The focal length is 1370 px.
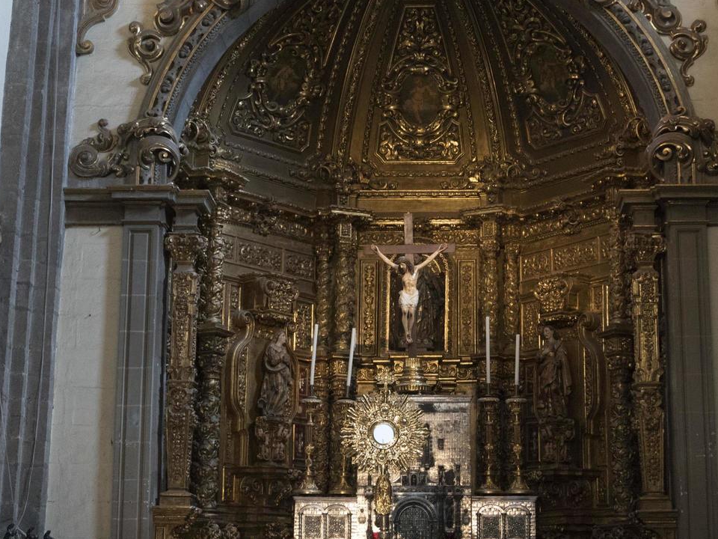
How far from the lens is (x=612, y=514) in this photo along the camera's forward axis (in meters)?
14.8

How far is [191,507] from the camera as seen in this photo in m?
13.6

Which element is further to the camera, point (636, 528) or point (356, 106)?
point (356, 106)

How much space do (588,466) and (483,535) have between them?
182 cm

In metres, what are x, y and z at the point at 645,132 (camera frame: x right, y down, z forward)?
(3.11, -1.49, 14.82)

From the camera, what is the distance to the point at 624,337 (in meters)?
14.6

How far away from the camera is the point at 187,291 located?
1427 centimetres

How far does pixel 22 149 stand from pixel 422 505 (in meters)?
5.61

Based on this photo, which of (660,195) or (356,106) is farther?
(356,106)

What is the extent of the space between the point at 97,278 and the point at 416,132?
17.1ft

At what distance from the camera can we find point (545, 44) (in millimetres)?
16217

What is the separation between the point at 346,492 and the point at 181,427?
7.57 feet

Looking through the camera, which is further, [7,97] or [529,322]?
[529,322]

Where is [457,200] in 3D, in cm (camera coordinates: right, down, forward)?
(125, -88, 1733)

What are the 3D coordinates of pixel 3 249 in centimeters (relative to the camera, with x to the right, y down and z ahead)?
(-351, -19, 1361)

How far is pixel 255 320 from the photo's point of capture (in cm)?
1596

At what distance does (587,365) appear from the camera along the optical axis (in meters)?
15.7

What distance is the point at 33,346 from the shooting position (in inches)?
539

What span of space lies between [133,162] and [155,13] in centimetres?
175

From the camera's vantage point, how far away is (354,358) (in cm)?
1669

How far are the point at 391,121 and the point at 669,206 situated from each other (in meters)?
4.76
